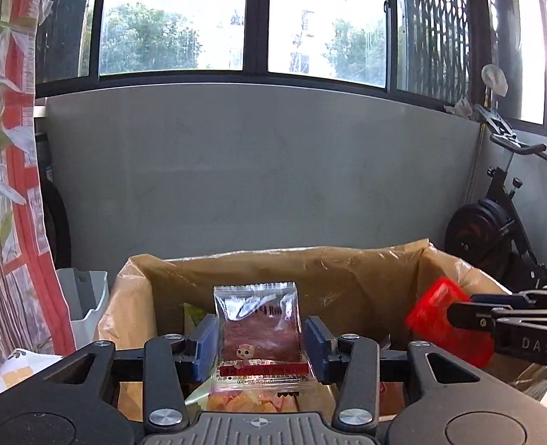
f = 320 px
How far back from the lens is pixel column 55, row 392?
A. 13.6 cm
B. 5.6 cm
C. 8.8 cm
D. 21.2 cm
-> B. 5.6 cm
From where this photo was taken, how far away is pixel column 280, row 255?
A. 29.3 cm
B. 74.7 cm
C. 18.3 cm
D. 46.7 cm
-> A. 29.3 cm
Tell me the distance from the viewpoint to pixel column 260, row 42.
A. 133.0 cm
B. 260.0 cm
C. 508.4 cm
D. 68.0 cm
-> A. 133.0 cm
Taking 47 cm as the threshold, is pixel column 209, row 287 beyond it from the camera?
A. Yes
B. No
-> B. No
Along the viewing direction, how far away is pixel column 400, row 260?
A. 17.9 cm
B. 53.3 cm
C. 30.8 cm
-> C. 30.8 cm
What distance separates pixel column 407, row 190 from the camera?
A. 158.8 cm
B. 75.5 cm
-> A. 158.8 cm
What's the range from the camera to pixel column 262, row 22?
A. 259.3 cm
B. 130.1 cm
-> B. 130.1 cm
